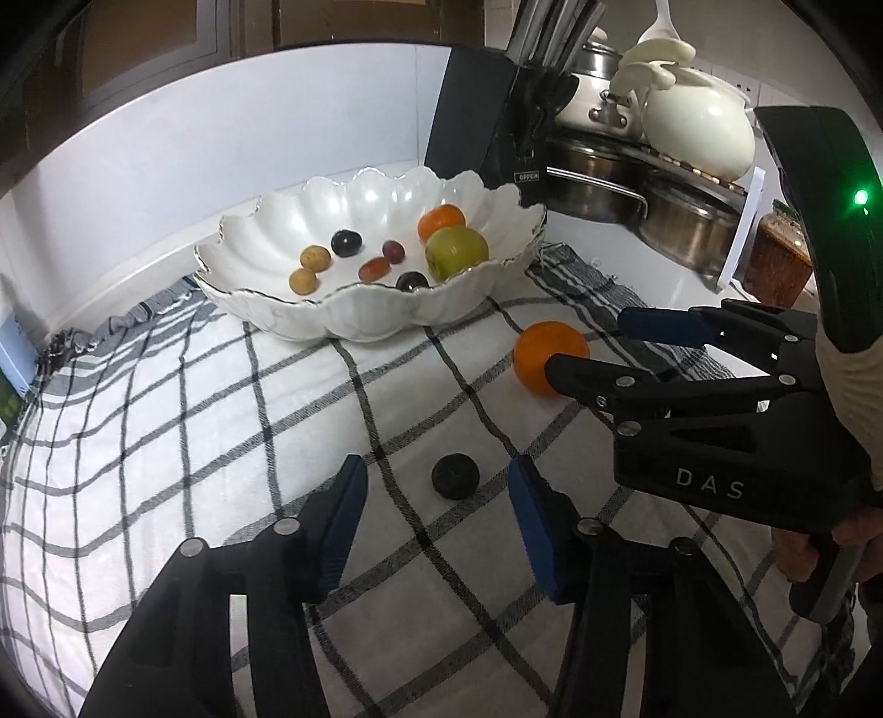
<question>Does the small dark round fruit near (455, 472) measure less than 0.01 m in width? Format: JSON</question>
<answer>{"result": false}</answer>
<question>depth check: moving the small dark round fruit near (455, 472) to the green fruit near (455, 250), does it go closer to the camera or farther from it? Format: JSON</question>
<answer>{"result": "farther"}</answer>
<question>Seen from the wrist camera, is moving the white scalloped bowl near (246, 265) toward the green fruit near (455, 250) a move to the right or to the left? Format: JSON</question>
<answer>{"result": "right"}</answer>
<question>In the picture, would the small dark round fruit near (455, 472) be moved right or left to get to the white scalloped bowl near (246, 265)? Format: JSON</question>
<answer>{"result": "left"}</answer>
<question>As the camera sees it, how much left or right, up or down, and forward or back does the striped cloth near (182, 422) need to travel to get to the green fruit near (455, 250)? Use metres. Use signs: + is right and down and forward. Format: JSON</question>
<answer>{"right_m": 0.184, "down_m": -0.120, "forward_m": 0.050}</answer>
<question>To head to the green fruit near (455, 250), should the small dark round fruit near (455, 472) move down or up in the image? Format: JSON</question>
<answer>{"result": "up"}</answer>
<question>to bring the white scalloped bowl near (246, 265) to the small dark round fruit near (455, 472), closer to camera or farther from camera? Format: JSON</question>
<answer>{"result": "closer"}</answer>
